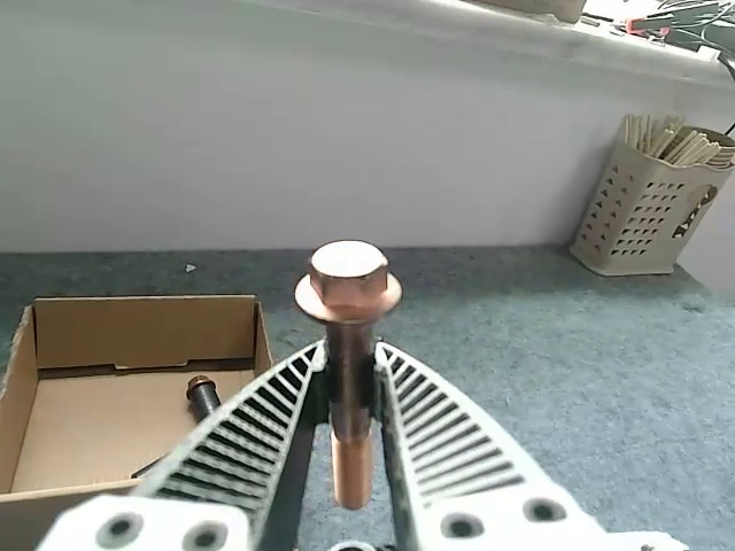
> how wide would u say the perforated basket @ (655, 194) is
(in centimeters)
14.0 centimeters.
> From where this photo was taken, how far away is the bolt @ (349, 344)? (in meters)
0.115 meters.
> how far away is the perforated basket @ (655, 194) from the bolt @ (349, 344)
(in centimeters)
61.3 centimeters.
